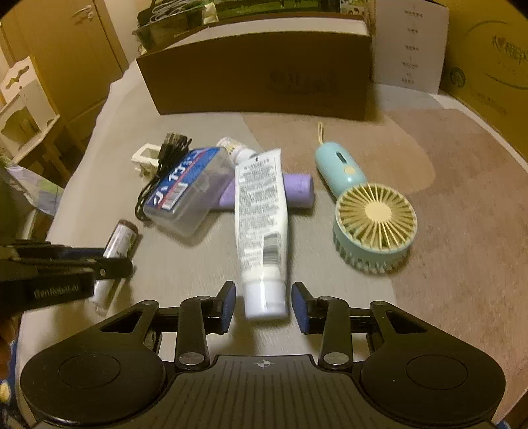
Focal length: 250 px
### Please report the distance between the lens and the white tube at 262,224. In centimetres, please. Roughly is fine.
I'd say 16 centimetres.

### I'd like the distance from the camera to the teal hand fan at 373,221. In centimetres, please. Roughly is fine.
It's 16 centimetres away.

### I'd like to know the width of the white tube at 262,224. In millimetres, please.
I'd say 34 millimetres.

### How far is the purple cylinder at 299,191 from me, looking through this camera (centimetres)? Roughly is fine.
Maybe 19 centimetres.

